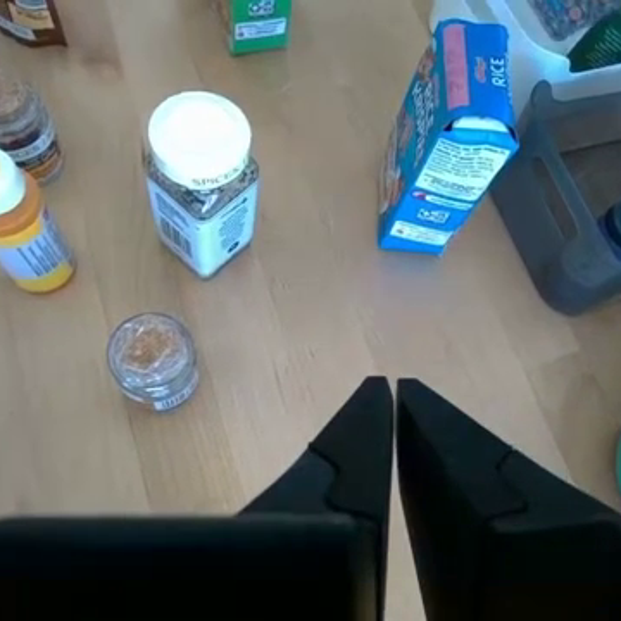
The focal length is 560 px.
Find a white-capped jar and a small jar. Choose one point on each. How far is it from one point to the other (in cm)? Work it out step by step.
White-capped jar: pixel (202, 166), depth ≈ 24.2 cm
Small jar: pixel (152, 354), depth ≈ 25.8 cm
Difference across the image ≈ 8.7 cm
Depth difference = 25.8 - 24.2 = 1.6 cm
Total distance = √(difference across the image² + depth difference²) = √(8.7² + 1.6²) = 8.8 cm
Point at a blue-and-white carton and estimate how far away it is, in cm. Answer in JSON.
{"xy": [452, 140], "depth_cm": 26.3}
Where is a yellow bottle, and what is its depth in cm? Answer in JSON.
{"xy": [7, 216], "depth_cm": 24.4}
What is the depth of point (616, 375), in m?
0.370
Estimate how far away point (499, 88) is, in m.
0.263
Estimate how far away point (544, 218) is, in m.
0.352
